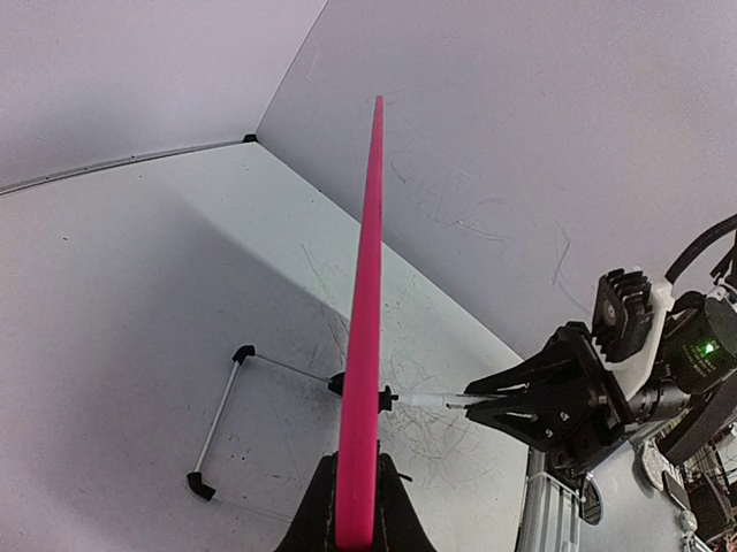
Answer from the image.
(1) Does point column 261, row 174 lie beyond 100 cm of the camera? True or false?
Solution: False
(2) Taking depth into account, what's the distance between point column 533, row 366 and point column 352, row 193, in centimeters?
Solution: Close to 55.4 cm.
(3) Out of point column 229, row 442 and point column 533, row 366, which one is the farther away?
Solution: Farther: point column 229, row 442
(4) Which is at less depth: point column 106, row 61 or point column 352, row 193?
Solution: That's point column 106, row 61.
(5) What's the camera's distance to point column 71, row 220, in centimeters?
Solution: I'd say 36.3 cm.
